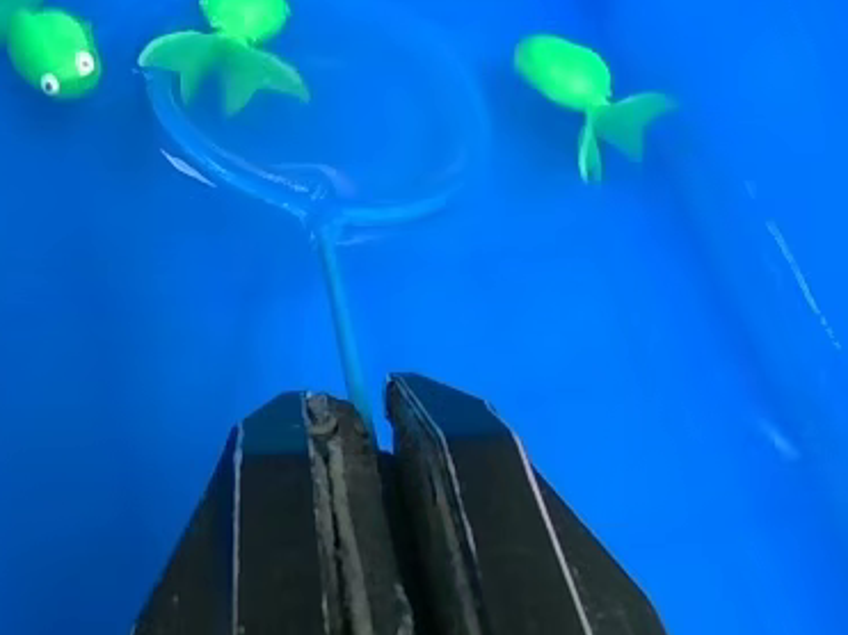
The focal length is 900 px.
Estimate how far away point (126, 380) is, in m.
0.154
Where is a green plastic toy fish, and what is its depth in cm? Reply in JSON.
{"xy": [561, 69], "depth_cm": 19.4}
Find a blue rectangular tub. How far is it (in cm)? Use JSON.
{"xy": [748, 343], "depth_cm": 19.1}
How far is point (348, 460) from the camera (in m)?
0.077
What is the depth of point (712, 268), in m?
0.197
